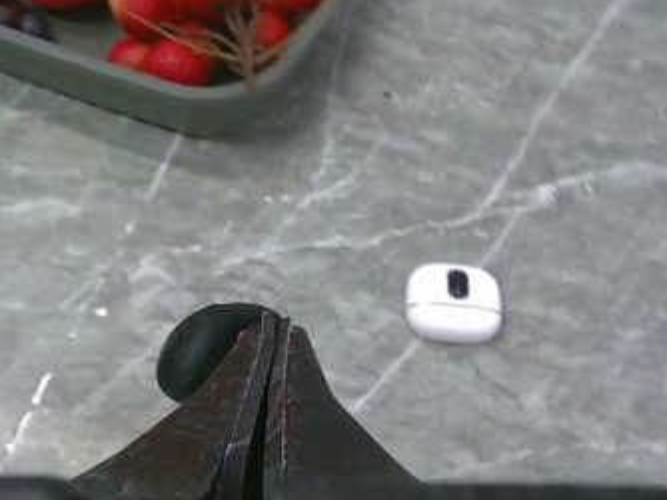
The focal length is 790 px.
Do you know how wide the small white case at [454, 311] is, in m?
approx. 0.053 m
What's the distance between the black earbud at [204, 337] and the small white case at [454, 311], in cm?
approx. 30.4 cm
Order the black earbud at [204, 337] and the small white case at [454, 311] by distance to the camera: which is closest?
the black earbud
